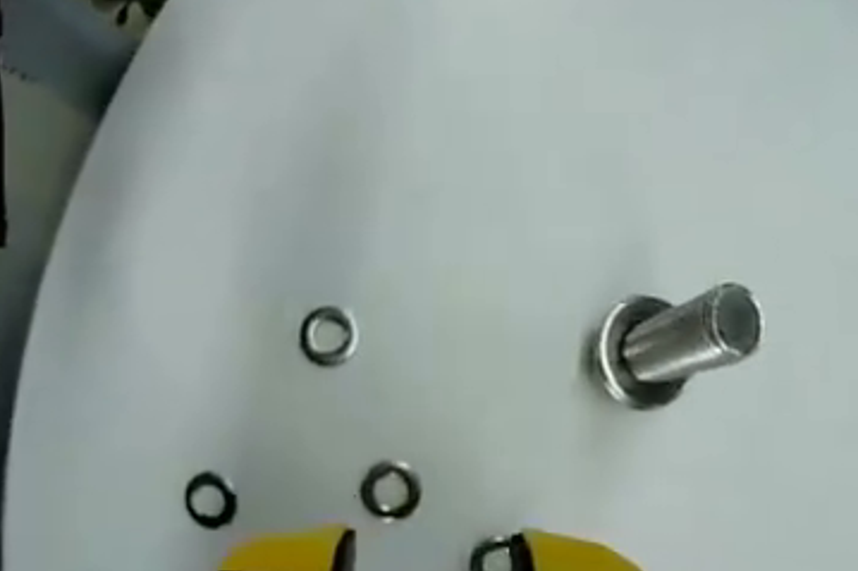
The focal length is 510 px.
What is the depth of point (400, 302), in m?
0.167
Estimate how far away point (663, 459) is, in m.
0.156
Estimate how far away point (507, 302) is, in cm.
16.8
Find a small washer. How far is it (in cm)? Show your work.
Position in the image: (402, 507)
Edges: (359, 490), (419, 490)
Size in the image = 419 − 359 = 60 px
Physical size ≈ 1.9 cm
Distance = focal length × physical size ÷ size in the image = 510 × 1.9 ÷ 60 = 16.1 cm
